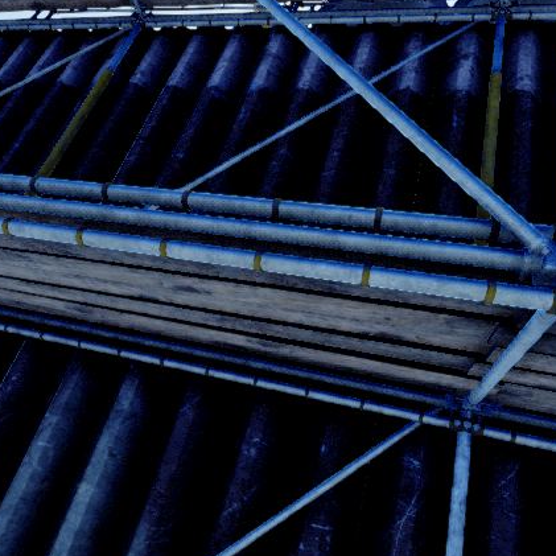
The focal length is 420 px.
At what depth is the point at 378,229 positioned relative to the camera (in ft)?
4.64

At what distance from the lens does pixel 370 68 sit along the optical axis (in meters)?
4.52

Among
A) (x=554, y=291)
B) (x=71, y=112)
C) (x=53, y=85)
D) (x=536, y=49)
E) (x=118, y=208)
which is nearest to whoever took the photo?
(x=554, y=291)

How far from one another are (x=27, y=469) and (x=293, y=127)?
353cm

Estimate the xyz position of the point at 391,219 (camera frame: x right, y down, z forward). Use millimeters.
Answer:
(364, -178, 1386)

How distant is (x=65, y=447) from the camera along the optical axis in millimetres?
2935

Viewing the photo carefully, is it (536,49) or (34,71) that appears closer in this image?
(536,49)

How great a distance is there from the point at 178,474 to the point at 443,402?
1.73m

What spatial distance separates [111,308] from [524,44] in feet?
14.5

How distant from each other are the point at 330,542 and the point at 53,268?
2.24m

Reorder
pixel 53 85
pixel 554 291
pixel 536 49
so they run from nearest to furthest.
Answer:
pixel 554 291 < pixel 536 49 < pixel 53 85

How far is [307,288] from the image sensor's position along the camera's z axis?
6.02 feet

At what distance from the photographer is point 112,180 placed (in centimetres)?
443

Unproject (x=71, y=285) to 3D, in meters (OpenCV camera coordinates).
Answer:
(-1.25, 0.06, 2.57)

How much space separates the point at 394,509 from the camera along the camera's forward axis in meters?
2.33

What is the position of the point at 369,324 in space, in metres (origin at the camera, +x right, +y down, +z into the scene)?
(0.43, 0.23, 1.99)

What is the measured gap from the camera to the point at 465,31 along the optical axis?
177 inches

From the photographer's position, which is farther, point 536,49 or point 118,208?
point 536,49

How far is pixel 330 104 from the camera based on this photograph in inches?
163

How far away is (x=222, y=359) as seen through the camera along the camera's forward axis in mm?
2865

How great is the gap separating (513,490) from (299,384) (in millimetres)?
1418

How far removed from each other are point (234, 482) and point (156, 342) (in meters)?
1.12

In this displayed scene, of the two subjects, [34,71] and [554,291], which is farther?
[34,71]
